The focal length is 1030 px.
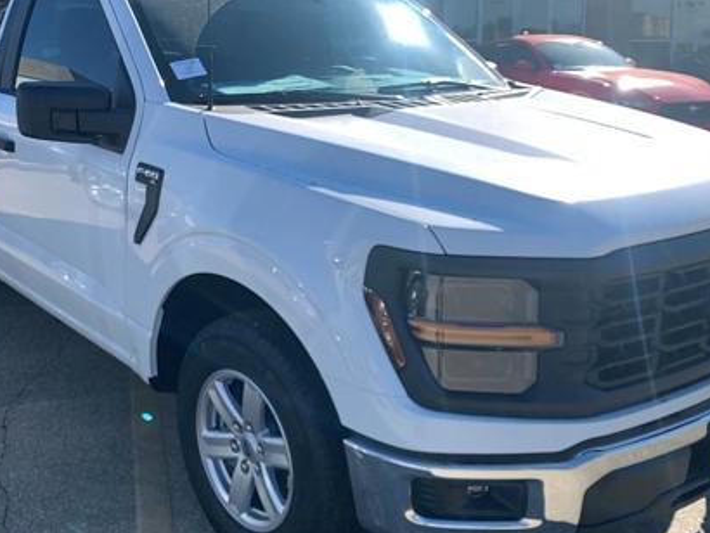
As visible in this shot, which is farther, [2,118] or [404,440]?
[2,118]

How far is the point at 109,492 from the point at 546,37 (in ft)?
39.7

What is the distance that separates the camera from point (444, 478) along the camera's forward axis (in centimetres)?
264

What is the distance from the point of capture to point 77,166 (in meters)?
3.86

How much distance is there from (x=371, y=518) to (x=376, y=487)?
0.36 feet

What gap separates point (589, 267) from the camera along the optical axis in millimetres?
2607

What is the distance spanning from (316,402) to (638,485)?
88 cm

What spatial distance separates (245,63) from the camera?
12.6 feet

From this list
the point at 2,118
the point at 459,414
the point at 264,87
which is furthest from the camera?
the point at 2,118

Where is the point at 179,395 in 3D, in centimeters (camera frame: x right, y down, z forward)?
(-60, 44, 348)

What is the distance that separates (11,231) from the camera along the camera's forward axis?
4559 millimetres

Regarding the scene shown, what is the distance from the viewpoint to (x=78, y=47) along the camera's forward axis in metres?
4.14

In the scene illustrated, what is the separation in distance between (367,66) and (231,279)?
4.55 feet

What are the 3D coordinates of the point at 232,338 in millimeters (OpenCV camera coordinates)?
(-373, 219, 3119)

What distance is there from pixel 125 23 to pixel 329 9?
3.01 ft

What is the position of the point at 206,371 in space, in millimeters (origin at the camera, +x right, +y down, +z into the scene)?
(-478, 338, 3294)

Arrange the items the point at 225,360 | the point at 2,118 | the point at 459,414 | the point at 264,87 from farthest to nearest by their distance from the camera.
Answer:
the point at 2,118, the point at 264,87, the point at 225,360, the point at 459,414

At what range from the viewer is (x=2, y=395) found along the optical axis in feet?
15.4

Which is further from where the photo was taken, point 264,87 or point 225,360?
point 264,87

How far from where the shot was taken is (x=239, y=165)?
3.12m

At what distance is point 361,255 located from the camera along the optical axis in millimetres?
2678

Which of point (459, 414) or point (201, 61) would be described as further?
point (201, 61)

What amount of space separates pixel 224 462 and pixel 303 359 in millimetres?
638
